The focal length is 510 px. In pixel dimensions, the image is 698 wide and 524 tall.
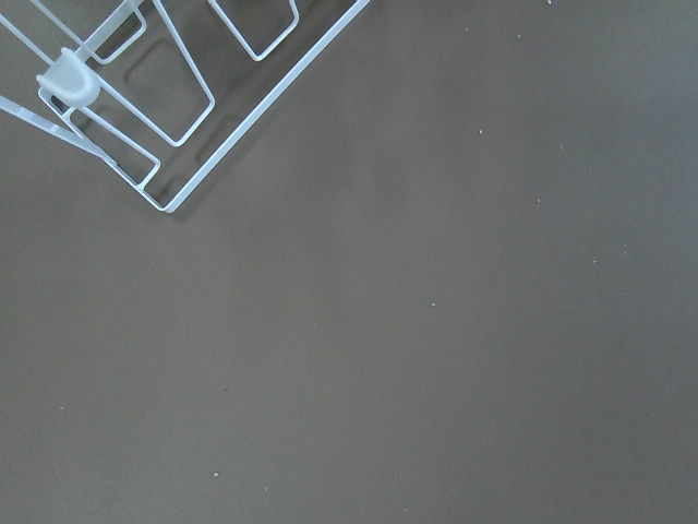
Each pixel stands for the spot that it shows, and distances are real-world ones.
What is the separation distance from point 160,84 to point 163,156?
55 mm

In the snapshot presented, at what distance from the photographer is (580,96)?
1.227 feet

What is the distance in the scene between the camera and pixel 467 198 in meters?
0.374

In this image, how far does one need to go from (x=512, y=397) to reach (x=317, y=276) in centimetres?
16.7

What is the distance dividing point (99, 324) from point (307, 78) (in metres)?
0.241

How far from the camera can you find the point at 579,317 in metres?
0.369

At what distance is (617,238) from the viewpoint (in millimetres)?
370

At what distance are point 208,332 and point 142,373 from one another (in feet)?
0.191

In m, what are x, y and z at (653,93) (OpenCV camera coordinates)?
(0.224, -0.127, 0.373)

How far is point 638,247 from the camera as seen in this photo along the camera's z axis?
14.55 inches

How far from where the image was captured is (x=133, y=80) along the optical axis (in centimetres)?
38.3

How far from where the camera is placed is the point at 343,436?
37.1 cm

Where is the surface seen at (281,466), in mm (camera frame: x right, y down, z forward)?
(-49, 148, 372)

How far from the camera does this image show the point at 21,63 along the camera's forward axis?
1.267 feet
